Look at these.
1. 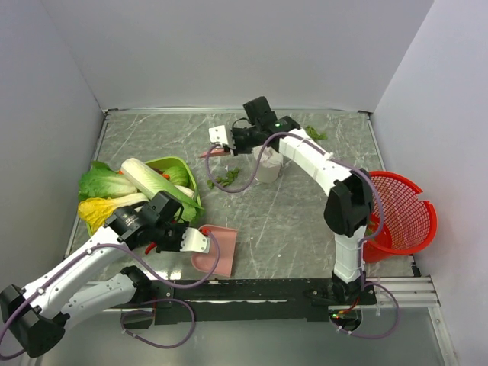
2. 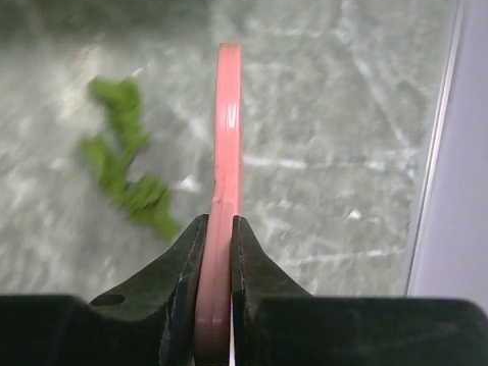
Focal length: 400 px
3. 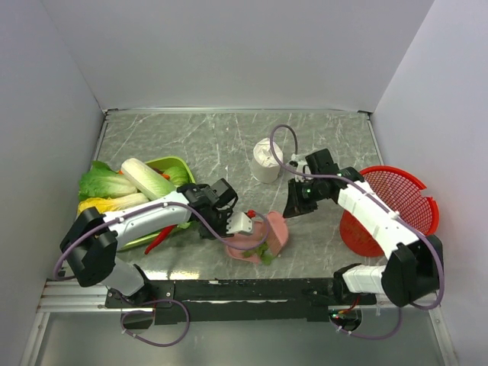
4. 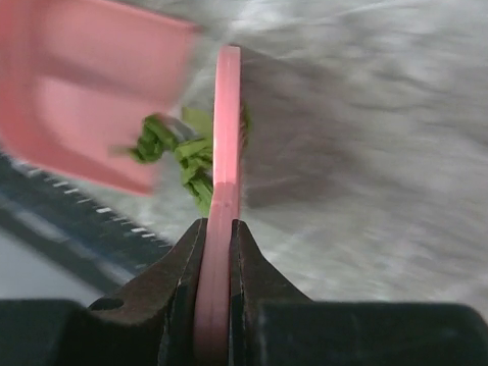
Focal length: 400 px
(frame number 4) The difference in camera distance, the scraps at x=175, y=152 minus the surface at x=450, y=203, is 5.0 cm.
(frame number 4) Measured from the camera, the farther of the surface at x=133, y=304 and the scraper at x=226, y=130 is the scraper at x=226, y=130.
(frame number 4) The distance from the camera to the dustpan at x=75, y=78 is 28.9 cm.
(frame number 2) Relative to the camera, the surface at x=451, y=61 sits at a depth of 49.6 cm.
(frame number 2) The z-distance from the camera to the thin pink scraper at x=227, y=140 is 16.0 cm.
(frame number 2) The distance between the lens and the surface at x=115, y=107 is 30.8 cm.
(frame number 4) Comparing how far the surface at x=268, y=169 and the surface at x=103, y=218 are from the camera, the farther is the surface at x=103, y=218.
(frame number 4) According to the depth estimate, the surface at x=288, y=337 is 3.2 cm from the camera.
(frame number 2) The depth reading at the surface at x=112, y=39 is 30.5 cm.
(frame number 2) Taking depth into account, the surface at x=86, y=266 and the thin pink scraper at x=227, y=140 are 20.7 cm apart.
